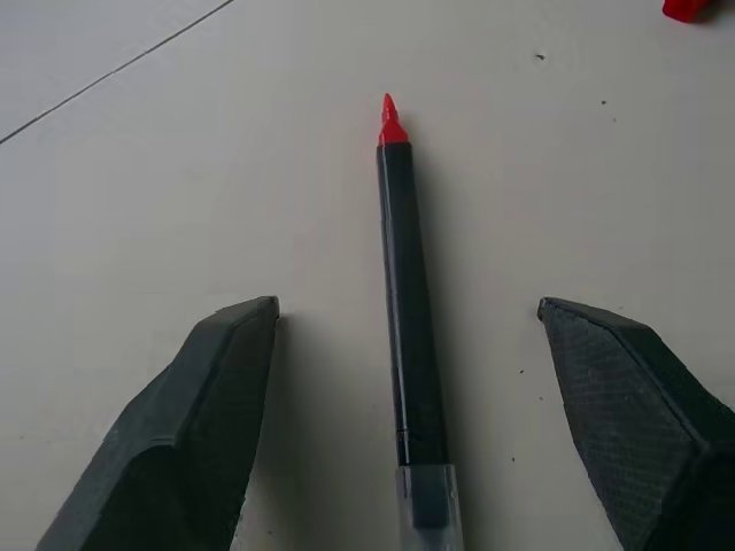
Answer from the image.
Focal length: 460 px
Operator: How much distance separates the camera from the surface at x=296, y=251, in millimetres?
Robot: That's 111 millimetres.
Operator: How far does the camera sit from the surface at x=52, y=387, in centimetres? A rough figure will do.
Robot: I'd estimate 10 centimetres.
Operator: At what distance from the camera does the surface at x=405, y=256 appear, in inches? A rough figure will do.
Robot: Close to 4 inches.
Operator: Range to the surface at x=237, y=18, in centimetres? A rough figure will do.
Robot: About 16 centimetres.
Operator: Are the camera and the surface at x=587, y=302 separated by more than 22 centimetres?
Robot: No.
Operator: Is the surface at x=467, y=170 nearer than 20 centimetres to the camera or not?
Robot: Yes.
